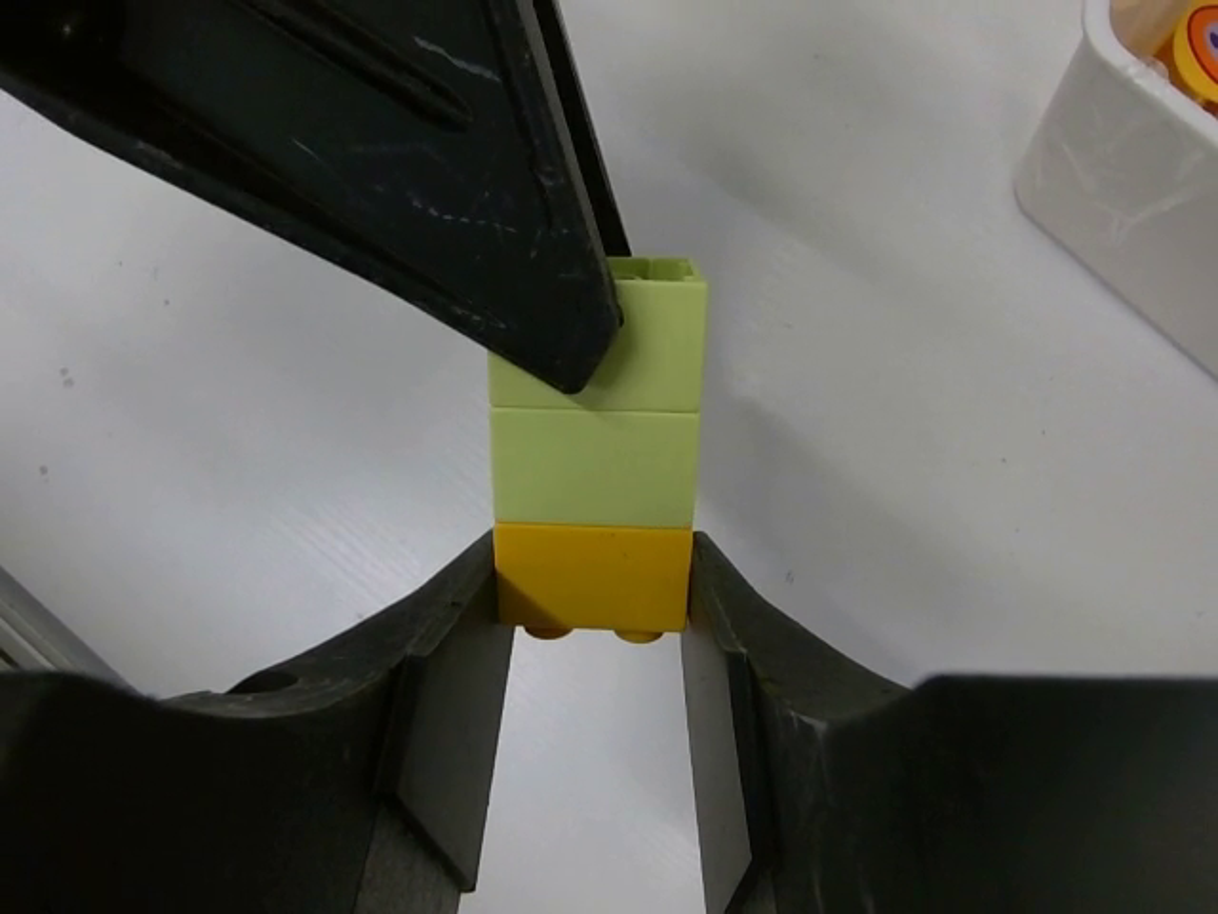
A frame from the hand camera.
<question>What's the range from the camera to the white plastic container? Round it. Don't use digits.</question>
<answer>Eighteen centimetres</answer>
